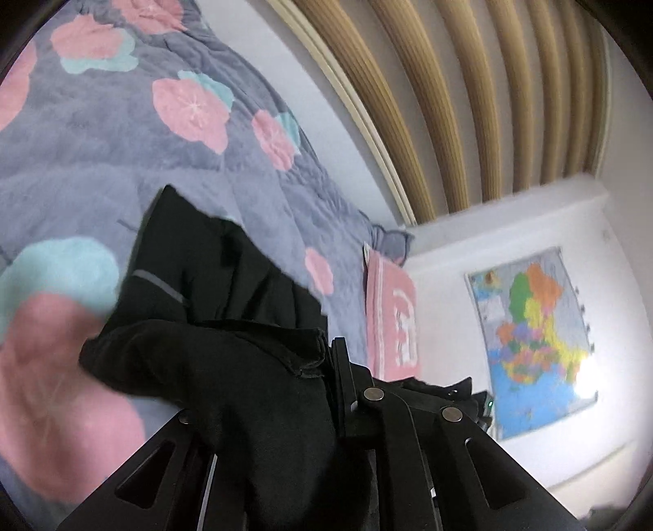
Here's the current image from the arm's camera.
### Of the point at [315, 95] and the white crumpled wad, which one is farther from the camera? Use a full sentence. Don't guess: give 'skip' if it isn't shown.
skip

### Which of the pink patterned pillow and the point at [138, 249] is at the front, depth-wise? Use a full sentence. Don't guess: give 'skip' if it isn't shown.
Of the pink patterned pillow and the point at [138, 249], the camera is closer to the point at [138, 249].

### From the camera, how far is the wall map? A rough figure will do. Use a full sentence. Don't guess: give 'skip' if it isn't shown.
The wall map appears at a camera distance of 89 centimetres.

